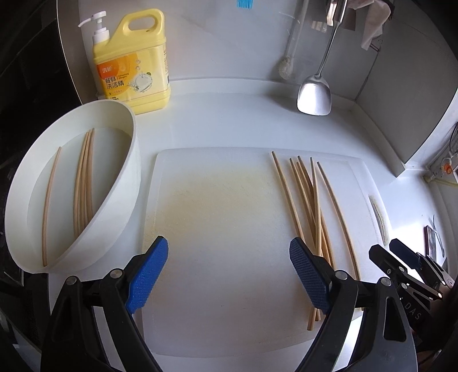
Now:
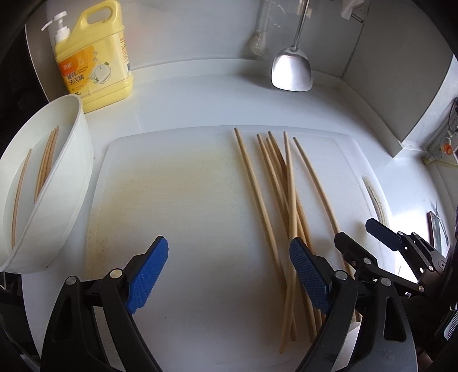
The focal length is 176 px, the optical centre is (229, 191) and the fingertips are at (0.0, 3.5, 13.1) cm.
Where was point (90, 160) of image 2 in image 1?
[139, 168]
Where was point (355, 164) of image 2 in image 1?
[364, 185]
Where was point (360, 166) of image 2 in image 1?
[368, 186]
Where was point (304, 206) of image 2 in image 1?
[326, 222]
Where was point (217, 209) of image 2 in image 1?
[263, 221]
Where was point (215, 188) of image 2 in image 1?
[261, 203]
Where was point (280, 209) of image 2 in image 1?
[309, 224]
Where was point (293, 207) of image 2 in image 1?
[319, 223]
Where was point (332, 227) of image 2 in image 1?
[346, 239]
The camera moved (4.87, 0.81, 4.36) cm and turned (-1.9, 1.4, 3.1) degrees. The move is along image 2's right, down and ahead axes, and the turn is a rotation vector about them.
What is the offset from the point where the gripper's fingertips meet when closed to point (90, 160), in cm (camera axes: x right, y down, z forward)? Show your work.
Same point in image 1: (139, 168)
Lens distortion: too large to triangulate
Depth ≈ 16.9 cm
Right of the camera ≈ -17.7 cm
Down from the camera ≈ -3.9 cm
Offset = (right, down, depth) - fingertips = (-17.7, -3.9, 16.9) - (0.0, 3.5, 13.1) = (-17.7, -7.4, 3.8) cm
Is that point where the fingertips would close? no
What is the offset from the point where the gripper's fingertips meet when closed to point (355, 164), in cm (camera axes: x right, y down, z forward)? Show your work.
Same point in image 1: (364, 185)
Lens distortion: too large to triangulate
Depth ≈ 21.6 cm
Right of the camera ≈ 19.4 cm
Down from the camera ≈ -4.1 cm
Offset = (right, down, depth) - fingertips = (19.4, -4.1, 21.6) - (0.0, 3.5, 13.1) = (19.4, -7.6, 8.5) cm
Is that point where the fingertips would close? no
